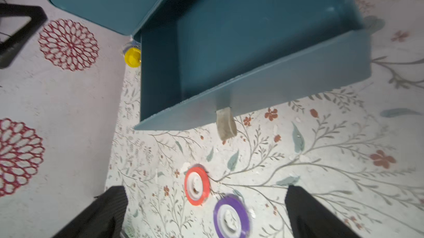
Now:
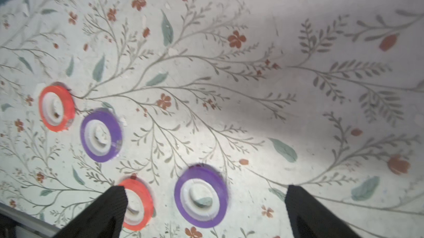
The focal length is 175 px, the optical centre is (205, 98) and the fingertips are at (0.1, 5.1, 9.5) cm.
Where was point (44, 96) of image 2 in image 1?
[189, 174]
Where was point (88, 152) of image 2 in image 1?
[218, 233]
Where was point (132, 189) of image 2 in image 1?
out of view
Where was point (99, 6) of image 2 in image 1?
[237, 114]
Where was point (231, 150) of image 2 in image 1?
out of view
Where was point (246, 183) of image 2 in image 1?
out of view
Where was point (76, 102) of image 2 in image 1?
[211, 183]
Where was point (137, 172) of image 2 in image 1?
out of view
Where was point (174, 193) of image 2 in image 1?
out of view
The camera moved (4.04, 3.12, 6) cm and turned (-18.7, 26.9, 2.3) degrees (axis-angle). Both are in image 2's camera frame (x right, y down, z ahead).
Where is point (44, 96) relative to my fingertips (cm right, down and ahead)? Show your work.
Match in image 1: (189, 174)
Lens distortion: small
Corrected for the turn = (189, 174) rotated by (18.7, -26.9, -2.3) degrees = (103, 121)
Shift in x = 103 - 44 = 59 px
Pixels from centre = 103 - 205 = -102 px
Depth = (focal length * move right - pixels from centre * move ahead) / shift = (175 * 4.04 - (-102) * 6) / 59 = (707 - (-612)) / 59 = 1319 / 59 = 22.4 cm
Right of the camera ≈ -20.8 cm
Down from the camera ≈ -0.2 cm
From the fingertips = (right, down, depth) - fingertips = (-20.8, -0.2, 22.4) - (0.1, 5.1, 9.5) = (-20.9, -5.3, 12.9) cm
If I closed now, would that point be between the fingertips? no
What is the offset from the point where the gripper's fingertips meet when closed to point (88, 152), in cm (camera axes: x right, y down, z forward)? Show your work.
Match in image 1: (218, 233)
Lens distortion: small
Corrected for the turn = (218, 233) rotated by (18.7, -26.9, -2.3) degrees = (140, 164)
Shift in x = 140 - 88 = 52 px
Pixels from centre = 140 - 205 = -65 px
Depth = (focal length * move right - pixels from centre * move ahead) / shift = (175 * 4.04 - (-65) * 6) / 52 = (707 - (-390)) / 52 = 1097 / 52 = 21.1 cm
Right of the camera ≈ -14.1 cm
Down from the camera ≈ 6.2 cm
From the fingertips = (right, down, depth) - fingertips = (-14.1, 6.2, 21.1) - (0.1, 5.1, 9.5) = (-14.2, 1.1, 11.6) cm
If I closed now, would that point be between the fingertips? no
